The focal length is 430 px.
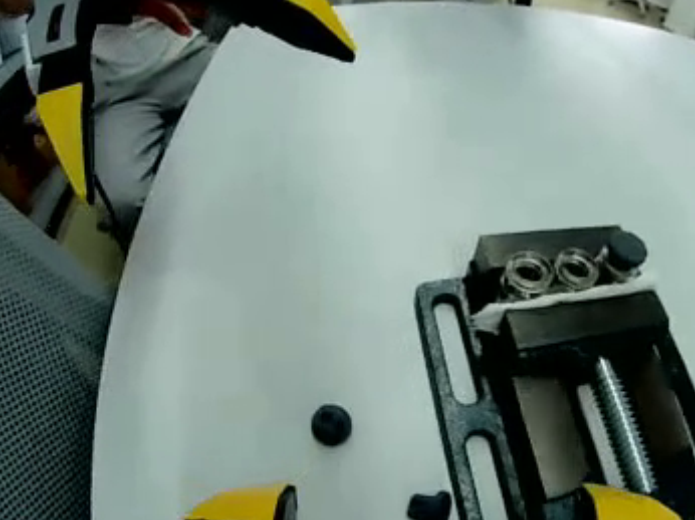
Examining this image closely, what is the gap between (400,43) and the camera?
0.434 m

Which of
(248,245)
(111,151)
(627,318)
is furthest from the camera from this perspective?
(111,151)

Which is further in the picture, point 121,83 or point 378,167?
point 121,83

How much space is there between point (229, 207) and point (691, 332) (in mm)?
305

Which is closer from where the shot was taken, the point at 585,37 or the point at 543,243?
the point at 543,243

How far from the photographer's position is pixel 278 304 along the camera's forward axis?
228mm

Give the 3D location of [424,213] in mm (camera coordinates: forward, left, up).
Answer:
(260, -47, 29)

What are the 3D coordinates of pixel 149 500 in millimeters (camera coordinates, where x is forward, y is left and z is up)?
(166, 101, -111)

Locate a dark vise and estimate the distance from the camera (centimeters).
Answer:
(507, 386), 16.4 centimeters

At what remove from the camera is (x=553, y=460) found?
138 mm

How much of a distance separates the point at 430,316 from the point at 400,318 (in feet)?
0.053

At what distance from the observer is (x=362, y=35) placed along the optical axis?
1.499 ft

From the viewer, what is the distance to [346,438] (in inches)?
6.96

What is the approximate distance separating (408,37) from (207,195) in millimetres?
310

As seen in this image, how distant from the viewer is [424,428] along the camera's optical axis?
0.583 ft

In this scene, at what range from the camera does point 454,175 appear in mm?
281

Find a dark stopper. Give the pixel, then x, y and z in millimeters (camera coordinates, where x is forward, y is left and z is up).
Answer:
(623, 253), at (149, -113, 4)

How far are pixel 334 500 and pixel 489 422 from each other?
0.251 ft

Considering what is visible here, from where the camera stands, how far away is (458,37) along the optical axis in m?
0.442
